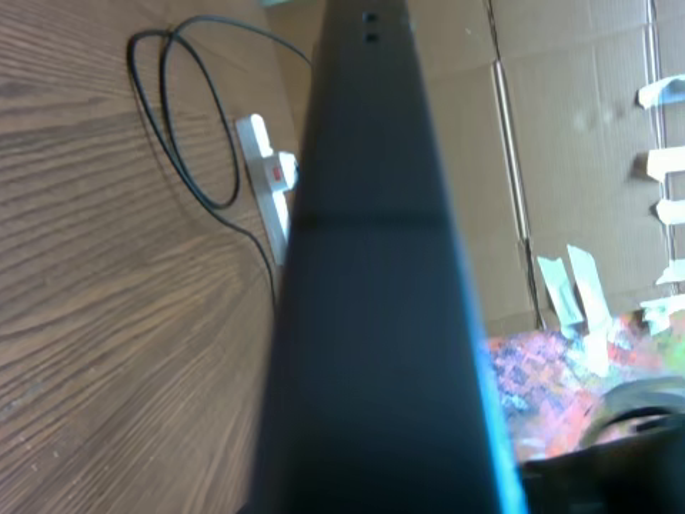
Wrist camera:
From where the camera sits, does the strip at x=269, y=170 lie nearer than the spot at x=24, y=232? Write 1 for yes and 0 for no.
0
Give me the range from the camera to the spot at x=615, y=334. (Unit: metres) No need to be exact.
1.06 metres
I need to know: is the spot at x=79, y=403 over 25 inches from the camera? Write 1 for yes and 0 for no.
0
